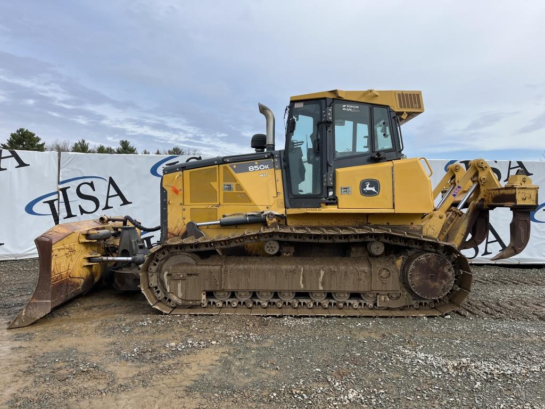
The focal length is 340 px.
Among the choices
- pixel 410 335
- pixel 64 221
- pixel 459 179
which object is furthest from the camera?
pixel 64 221

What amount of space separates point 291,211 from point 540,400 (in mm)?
3449

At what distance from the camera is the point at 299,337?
13.7 feet

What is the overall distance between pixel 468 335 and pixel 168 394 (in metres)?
3.69

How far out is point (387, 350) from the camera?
3.85 m

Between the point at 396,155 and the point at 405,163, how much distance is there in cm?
37

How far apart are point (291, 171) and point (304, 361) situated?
110 inches

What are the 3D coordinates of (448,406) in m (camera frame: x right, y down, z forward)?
(1.47, 1.67, 2.79)

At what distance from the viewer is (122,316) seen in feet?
16.2

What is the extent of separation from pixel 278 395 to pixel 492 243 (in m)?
9.44

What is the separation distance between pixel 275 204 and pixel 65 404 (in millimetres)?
3529

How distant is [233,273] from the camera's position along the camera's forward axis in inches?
197

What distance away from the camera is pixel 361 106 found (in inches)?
210

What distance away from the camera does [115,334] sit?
4273 mm

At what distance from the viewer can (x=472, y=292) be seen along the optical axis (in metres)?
6.58

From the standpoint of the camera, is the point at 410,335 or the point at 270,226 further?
the point at 270,226

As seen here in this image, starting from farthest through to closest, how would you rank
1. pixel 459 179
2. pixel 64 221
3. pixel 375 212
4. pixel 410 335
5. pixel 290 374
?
pixel 64 221, pixel 459 179, pixel 375 212, pixel 410 335, pixel 290 374

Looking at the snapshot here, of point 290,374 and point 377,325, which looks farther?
point 377,325

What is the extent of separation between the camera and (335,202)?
5098mm

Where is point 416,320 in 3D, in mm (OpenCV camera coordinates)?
(2080, 1666, 4824)

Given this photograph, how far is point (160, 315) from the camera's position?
497cm

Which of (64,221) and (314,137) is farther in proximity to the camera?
(64,221)

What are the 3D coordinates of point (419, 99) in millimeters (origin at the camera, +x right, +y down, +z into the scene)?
(2456, -1752, 5613)
